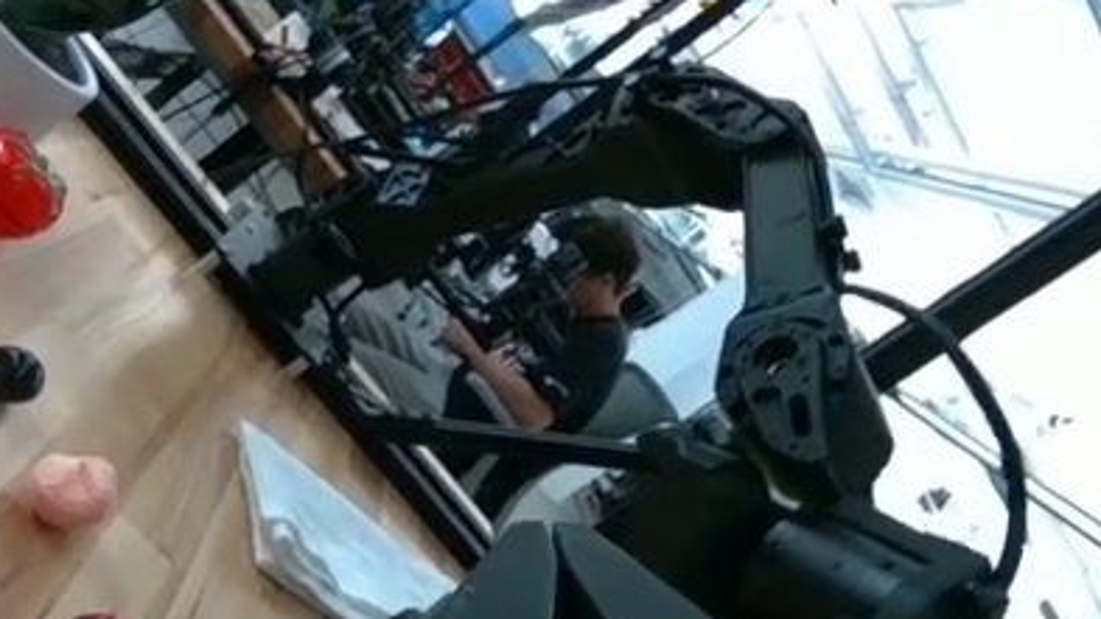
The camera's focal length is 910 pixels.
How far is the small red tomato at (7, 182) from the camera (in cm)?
44.6
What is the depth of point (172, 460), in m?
0.489
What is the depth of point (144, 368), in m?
0.528
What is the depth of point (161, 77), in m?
2.684
